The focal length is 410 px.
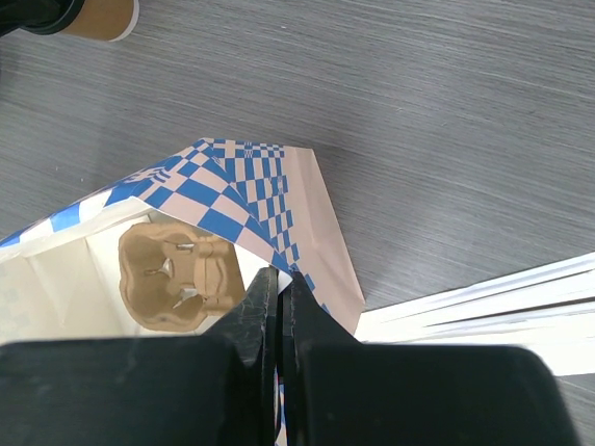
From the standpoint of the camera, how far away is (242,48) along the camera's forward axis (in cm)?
37.4

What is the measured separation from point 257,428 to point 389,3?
0.36 m

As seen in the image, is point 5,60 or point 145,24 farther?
point 5,60

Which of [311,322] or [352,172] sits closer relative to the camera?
[311,322]

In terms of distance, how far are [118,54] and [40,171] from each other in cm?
16.2

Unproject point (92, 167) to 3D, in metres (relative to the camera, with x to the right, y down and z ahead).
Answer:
(-0.221, -0.059, 0.433)

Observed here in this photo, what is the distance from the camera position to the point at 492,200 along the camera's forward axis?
13.59 inches

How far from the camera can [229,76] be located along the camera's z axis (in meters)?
0.38

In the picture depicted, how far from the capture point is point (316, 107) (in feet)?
1.21

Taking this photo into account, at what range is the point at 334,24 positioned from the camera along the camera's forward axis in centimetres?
35.3

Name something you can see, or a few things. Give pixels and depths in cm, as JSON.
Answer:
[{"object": "takeout coffee", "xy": [97, 6], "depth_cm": 33.3}]

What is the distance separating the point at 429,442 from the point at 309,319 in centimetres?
6.6

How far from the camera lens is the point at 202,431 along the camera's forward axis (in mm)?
33

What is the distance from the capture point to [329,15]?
35.2 centimetres

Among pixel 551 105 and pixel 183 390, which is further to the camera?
pixel 551 105

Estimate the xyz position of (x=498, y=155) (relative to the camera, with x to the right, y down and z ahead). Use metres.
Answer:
(0.167, -0.056, 0.339)

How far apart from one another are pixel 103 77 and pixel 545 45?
0.40 metres

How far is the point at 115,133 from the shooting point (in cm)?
42.0
